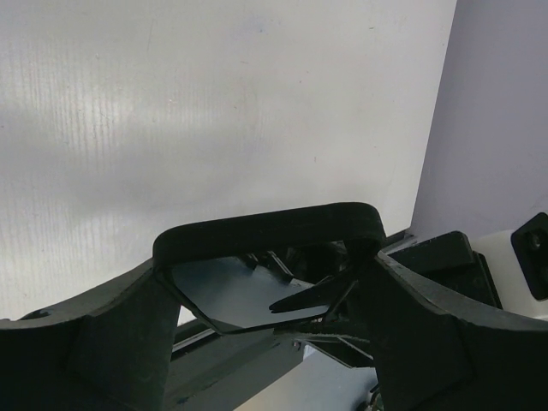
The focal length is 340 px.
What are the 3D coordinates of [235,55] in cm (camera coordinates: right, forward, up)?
(-3.9, 32.0, 14.9)

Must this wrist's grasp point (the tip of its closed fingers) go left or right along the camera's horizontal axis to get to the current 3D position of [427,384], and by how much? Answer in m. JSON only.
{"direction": "right", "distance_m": 0.037}

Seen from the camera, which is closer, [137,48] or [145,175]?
[137,48]

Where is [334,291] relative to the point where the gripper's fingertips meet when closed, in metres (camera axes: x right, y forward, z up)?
(0.028, 0.003, -0.019)

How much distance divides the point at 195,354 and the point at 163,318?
0.994 ft

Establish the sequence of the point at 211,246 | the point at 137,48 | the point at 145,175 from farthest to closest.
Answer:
the point at 145,175 > the point at 137,48 > the point at 211,246

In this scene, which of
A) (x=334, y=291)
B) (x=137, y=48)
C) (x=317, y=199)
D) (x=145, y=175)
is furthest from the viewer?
(x=317, y=199)

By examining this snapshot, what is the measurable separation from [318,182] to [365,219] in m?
0.38

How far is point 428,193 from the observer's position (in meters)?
0.76

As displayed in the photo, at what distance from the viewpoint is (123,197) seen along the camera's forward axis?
279 mm

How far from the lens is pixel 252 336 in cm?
44.5

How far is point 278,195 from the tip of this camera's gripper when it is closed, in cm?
27.3

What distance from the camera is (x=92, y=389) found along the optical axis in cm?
7.1

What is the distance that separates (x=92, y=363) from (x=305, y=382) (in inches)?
23.64

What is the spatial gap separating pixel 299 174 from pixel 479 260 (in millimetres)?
264

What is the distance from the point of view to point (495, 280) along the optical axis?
0.21 metres

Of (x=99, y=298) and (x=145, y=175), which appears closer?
(x=99, y=298)

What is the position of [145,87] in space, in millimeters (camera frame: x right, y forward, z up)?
(-104, 268, 99)

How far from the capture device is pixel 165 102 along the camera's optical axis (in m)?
0.28

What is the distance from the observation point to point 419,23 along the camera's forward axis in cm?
56.3

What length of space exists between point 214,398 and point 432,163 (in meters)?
0.63

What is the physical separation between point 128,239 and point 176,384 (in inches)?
7.38

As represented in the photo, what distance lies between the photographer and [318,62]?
0.41m

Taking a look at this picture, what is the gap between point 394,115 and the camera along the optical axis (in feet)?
1.92

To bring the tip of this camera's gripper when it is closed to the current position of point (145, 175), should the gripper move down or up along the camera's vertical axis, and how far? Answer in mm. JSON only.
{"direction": "up", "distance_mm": 47}

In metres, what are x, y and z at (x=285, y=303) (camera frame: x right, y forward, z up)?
(0.004, 0.159, -0.044)

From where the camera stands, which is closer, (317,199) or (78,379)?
(78,379)
